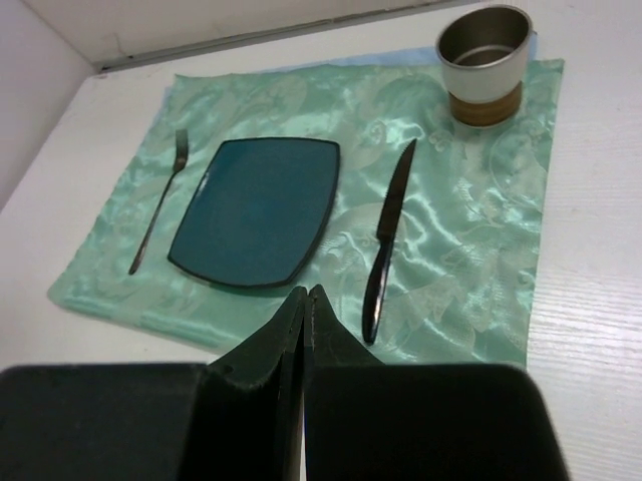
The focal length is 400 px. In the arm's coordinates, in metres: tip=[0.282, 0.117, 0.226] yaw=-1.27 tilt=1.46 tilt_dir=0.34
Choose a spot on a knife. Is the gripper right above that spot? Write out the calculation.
Knife: pixel (386, 246)
Spot straight below the gripper: (413, 398)
Offset right in the image ≈ -0.005 m
Offset up in the image ≈ 0.132 m
Image right, in the arm's axes = (cos(yaw), sin(yaw)) = (cos(-1.27), sin(-1.27)) = (0.296, -0.955)
Image up, in the arm's axes = (-sin(yaw), cos(yaw)) = (0.955, 0.296)
Move = offset right * image right + offset up * image up = -0.005 * (0.296, -0.955) + 0.132 * (0.955, 0.296) = (0.125, 0.044) m
Goal = tip + move = (0.282, 0.117) + (0.125, 0.044) = (0.407, 0.161) m
Distance to move = sqrt(0.125^2 + 0.044^2) = 0.133 m
Lined up (within 0.02 m)? 0.133 >= 0.02, so no
